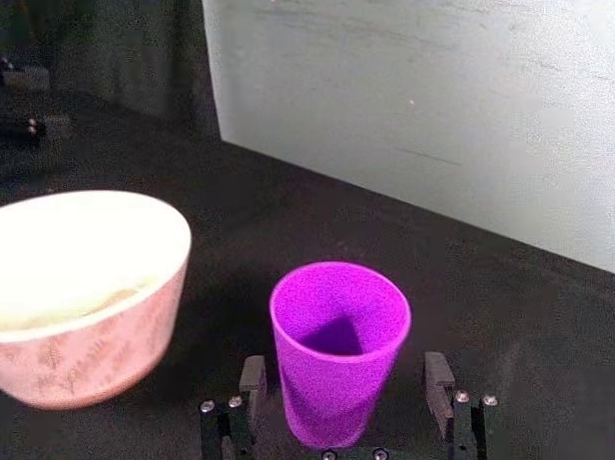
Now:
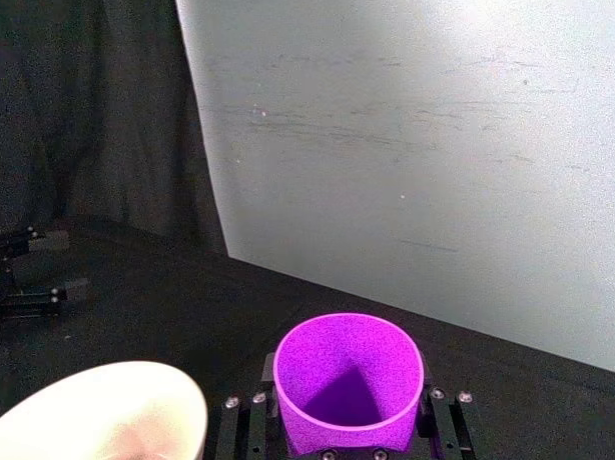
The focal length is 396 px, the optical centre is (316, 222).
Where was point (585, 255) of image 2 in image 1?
[594, 177]
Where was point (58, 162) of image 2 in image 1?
[42, 27]
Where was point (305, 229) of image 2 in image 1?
[305, 133]
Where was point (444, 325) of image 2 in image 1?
[442, 216]
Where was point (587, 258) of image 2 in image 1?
[595, 180]
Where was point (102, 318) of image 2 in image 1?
[84, 179]
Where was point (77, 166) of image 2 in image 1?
[64, 36]
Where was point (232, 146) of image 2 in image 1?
[235, 36]
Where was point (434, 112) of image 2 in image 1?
[459, 5]
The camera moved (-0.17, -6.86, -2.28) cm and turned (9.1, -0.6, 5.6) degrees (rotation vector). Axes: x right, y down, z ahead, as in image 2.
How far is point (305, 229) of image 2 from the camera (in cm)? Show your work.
Same point in image 1: (305, 133)
Lens distortion: small
Without the rotation = (305, 133) rotated by (-9.1, 0.6, -5.6) degrees = (304, 198)
Parallax in y = 198 - 229 = -31 px
Pixels from centre = 198 - 222 = -24 px
Depth = (focal length * move down - pixels from centre * move ahead) / parallax = (396 * (-6.86) - (-24) * (-2.28)) / (-31) = (-2716.56 - 54.72) / (-31) = -2771.28 / (-31) = 89.4 cm
